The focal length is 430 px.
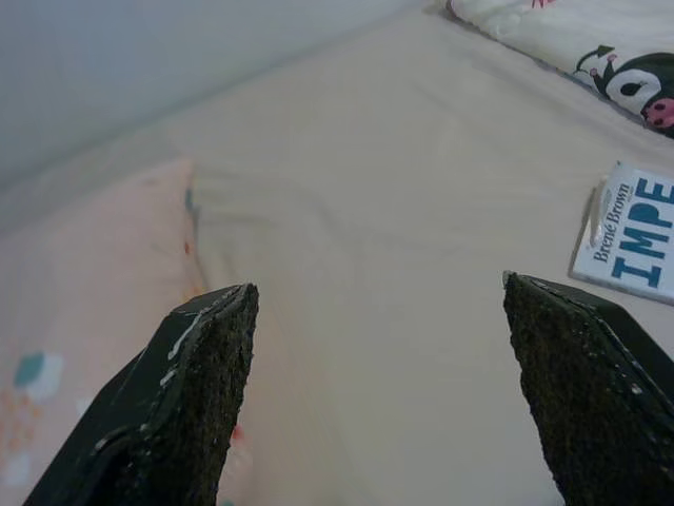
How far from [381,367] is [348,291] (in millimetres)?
103

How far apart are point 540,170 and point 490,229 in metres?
0.12

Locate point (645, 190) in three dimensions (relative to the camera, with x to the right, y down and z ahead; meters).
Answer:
(0.342, -0.074, 0.478)

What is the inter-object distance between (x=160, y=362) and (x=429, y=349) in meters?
0.40

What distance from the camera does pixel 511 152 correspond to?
1.944 ft

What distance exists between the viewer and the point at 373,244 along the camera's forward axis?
1.781 feet

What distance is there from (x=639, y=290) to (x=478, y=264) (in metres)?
0.16

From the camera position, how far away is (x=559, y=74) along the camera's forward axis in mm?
675

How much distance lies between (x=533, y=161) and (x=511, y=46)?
312 mm

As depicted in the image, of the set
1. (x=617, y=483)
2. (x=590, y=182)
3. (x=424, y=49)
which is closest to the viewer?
(x=617, y=483)

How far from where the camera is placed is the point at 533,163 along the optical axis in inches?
22.41

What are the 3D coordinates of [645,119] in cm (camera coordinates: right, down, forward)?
(40.8, -18.4, 57.0)

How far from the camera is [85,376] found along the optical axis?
1.070 feet

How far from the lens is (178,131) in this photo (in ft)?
2.76

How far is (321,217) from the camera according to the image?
0.59m

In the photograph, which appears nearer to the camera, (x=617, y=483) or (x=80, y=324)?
(x=617, y=483)

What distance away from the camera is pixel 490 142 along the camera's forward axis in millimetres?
615

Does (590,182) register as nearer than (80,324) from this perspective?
No

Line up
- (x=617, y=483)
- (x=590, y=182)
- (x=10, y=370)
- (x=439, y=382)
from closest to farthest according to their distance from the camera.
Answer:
(x=617, y=483), (x=10, y=370), (x=439, y=382), (x=590, y=182)

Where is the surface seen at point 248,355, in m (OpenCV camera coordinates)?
(-0.023, 0.024, 0.104)

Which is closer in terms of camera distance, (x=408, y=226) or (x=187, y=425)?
(x=187, y=425)

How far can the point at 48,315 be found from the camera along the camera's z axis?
0.37 meters

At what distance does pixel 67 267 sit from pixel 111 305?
77 mm
